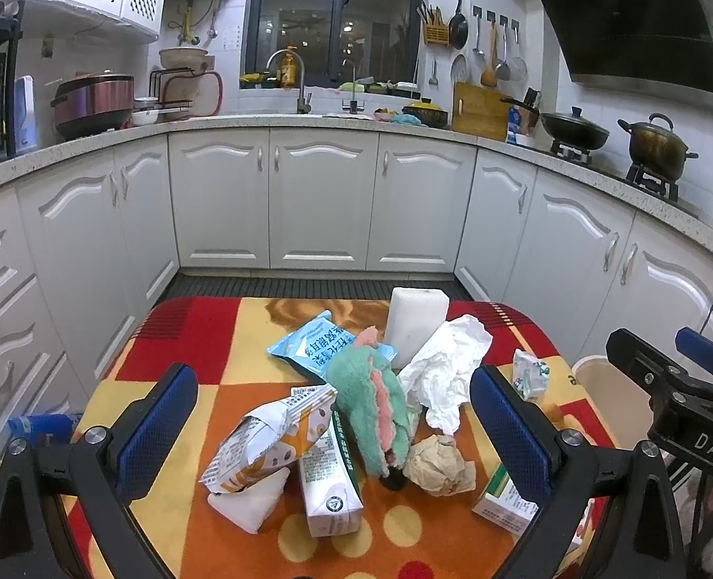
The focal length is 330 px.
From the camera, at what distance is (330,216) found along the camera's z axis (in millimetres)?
1412

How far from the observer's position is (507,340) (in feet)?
1.381

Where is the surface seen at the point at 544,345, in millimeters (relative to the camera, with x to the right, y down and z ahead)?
(275, 82, 414)

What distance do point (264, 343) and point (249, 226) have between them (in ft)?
3.693

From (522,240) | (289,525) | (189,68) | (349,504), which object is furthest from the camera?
(189,68)

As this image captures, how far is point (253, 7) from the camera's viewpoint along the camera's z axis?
1.325 meters

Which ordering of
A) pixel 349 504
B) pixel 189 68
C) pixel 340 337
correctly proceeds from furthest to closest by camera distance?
pixel 189 68
pixel 340 337
pixel 349 504

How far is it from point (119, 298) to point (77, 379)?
339mm

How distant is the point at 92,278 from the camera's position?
691mm

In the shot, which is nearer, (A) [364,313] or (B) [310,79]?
(A) [364,313]

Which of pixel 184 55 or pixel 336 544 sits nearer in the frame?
pixel 336 544

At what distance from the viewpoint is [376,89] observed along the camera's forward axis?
5.436 ft

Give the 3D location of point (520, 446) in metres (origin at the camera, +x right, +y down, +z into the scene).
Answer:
(0.046, 0.044, 0.075)

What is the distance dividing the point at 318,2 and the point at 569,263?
1.953 meters

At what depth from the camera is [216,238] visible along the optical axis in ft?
4.555

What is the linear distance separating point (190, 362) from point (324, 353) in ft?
0.509

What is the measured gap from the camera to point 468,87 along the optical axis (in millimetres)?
1381

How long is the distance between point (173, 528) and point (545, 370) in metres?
0.379

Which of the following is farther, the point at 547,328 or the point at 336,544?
the point at 547,328

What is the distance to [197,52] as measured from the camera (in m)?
1.209

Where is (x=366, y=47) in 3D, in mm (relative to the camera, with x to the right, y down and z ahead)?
(85, -1466, 1587)

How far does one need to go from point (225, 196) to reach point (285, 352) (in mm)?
1187

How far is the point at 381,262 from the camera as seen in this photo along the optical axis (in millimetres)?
1562
